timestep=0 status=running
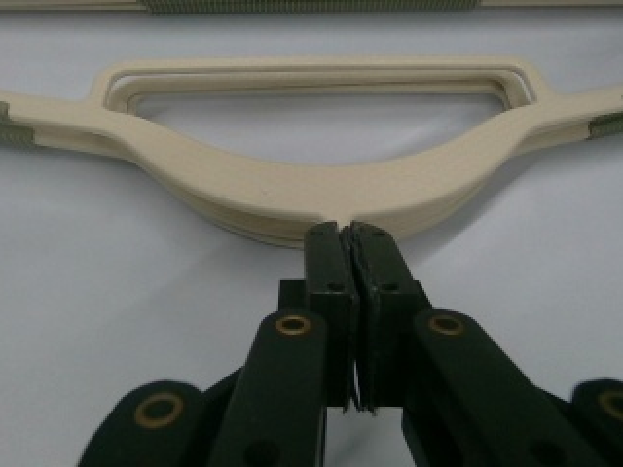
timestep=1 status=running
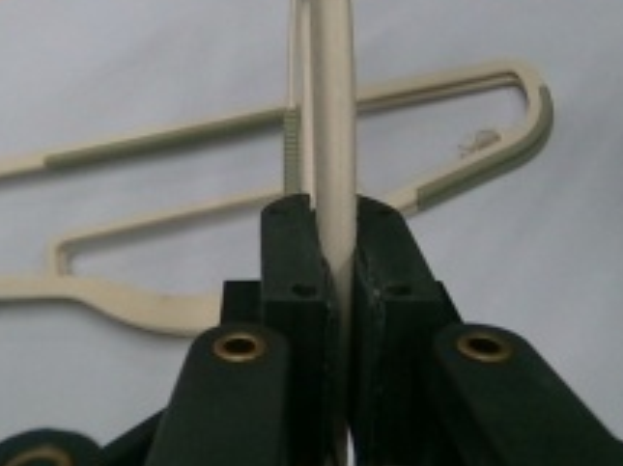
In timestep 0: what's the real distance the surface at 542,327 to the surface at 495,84 Roughly 96 mm.
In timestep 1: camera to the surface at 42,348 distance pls Somewhere near 260 mm.
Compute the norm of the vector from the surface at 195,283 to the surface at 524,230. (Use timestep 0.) Best guess: 111 mm.
